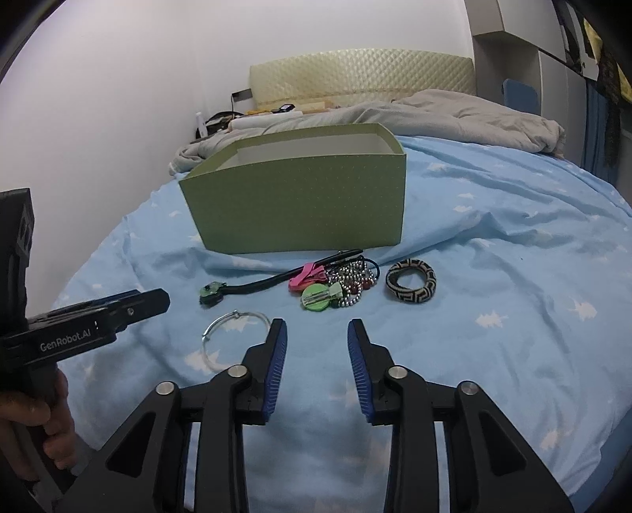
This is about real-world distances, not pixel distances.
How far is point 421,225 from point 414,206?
50 mm

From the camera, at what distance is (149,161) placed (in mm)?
1103

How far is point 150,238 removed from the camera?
38.5cm

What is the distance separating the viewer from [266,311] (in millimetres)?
215

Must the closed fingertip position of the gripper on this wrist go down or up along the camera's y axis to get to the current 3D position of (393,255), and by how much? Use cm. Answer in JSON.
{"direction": "up", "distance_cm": 4.5}

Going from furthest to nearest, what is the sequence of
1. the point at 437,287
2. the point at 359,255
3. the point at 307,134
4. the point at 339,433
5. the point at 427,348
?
1. the point at 307,134
2. the point at 359,255
3. the point at 437,287
4. the point at 427,348
5. the point at 339,433

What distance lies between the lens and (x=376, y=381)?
2.88 inches

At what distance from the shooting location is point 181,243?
1.136 feet

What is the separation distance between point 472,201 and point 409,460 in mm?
389

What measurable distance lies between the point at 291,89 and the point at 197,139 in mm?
807

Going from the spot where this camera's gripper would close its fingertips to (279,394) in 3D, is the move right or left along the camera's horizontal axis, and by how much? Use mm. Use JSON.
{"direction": "left", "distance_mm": 25}

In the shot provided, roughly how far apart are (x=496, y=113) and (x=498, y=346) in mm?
1096

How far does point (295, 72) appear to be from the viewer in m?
1.393

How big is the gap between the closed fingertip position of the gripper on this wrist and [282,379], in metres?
0.060

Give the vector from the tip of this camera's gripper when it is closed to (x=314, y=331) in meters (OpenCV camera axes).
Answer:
(-0.001, 0.018, 0.061)

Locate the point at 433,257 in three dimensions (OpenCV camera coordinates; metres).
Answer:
(0.127, -0.007, 0.236)

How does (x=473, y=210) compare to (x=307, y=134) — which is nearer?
(x=473, y=210)

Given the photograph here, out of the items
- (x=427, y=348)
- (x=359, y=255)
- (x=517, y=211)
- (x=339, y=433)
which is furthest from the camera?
(x=517, y=211)

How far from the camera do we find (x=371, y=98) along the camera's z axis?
57.49 inches

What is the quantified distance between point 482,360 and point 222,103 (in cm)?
223.0

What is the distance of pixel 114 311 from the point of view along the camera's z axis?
0.109 metres

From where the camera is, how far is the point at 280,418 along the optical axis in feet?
0.435

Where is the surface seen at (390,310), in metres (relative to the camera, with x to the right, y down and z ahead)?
(0.064, 0.039, 0.195)

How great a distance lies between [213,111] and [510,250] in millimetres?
2213

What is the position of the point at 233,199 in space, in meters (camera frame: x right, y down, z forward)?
(-0.086, -0.069, 0.245)

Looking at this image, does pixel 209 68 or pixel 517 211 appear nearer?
pixel 517 211

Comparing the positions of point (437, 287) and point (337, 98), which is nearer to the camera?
point (437, 287)
